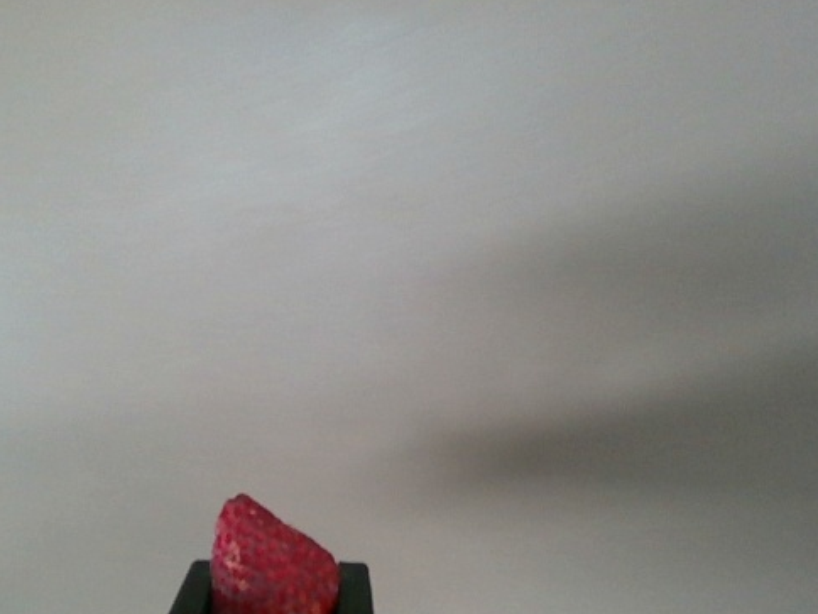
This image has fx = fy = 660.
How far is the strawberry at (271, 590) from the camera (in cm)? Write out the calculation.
Actual span ≈ 2.7 cm
Opposite edges: (212, 590), (337, 590)
Span in the image = 337 - 212 = 125 px
Distance = focal length * actual span / span in the image = 660 * 2.7 / 125 = 14.3 cm
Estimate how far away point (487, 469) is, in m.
0.257
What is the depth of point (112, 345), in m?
0.287
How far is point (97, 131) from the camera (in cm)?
26.1
